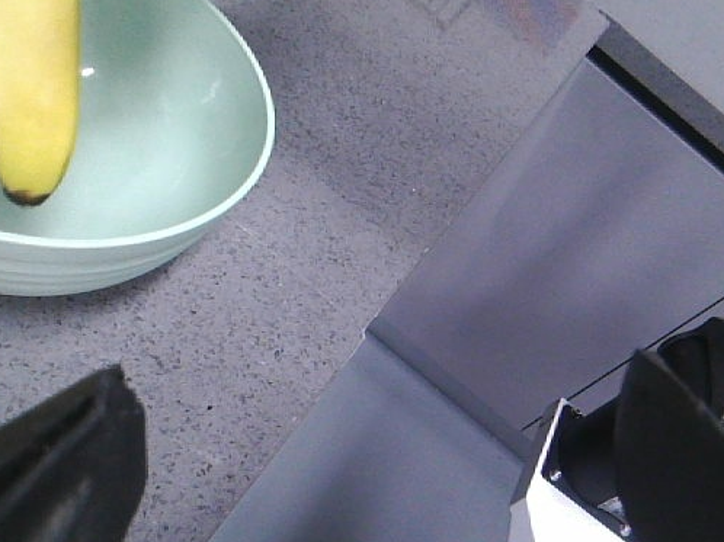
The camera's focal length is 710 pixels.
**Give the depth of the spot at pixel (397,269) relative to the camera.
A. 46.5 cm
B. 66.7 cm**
A.

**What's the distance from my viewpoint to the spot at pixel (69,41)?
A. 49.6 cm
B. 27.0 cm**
B.

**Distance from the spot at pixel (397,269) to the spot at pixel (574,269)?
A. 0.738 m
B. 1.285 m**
A.

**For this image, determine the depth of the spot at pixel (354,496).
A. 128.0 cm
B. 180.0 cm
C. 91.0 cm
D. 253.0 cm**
A.

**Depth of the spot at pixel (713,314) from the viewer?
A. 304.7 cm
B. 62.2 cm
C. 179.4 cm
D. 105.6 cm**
D.

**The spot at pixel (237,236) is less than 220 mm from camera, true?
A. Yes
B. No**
B.

